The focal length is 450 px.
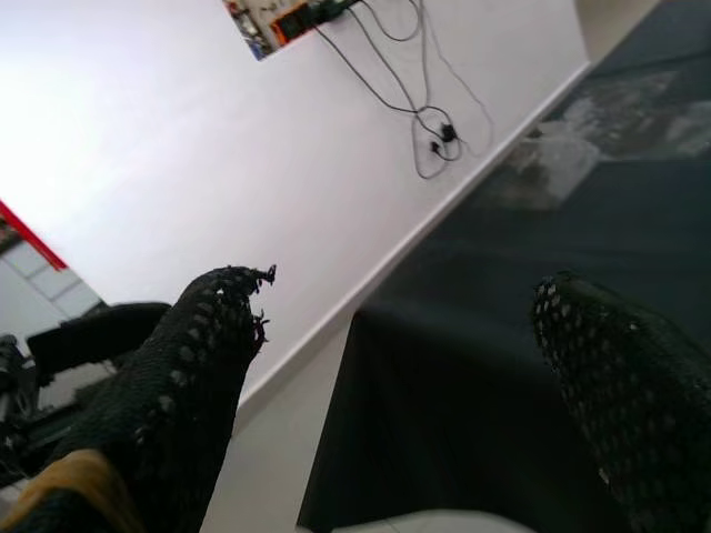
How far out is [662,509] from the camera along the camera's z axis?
0.224ft

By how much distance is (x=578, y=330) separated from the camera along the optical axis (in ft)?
0.27

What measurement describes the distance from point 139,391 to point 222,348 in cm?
1.7

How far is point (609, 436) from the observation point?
0.243 feet

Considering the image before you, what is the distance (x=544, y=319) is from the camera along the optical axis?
0.308 ft

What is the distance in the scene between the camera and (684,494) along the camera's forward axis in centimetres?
7.0

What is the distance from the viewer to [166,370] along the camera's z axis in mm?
66

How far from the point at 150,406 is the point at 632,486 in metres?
0.07

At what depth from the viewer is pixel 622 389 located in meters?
0.07

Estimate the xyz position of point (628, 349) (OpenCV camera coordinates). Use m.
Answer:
(0.042, 0.013, 0.070)

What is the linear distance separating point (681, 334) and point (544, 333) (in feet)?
0.09

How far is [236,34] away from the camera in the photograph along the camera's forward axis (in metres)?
1.22

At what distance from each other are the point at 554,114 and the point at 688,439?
393mm

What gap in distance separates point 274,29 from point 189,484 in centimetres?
145.5

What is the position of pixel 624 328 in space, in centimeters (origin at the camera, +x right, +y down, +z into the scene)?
(4.2, 1.1, 7.2)

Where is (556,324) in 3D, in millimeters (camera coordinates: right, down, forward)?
(39, 12, 90)

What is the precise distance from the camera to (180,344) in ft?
0.23
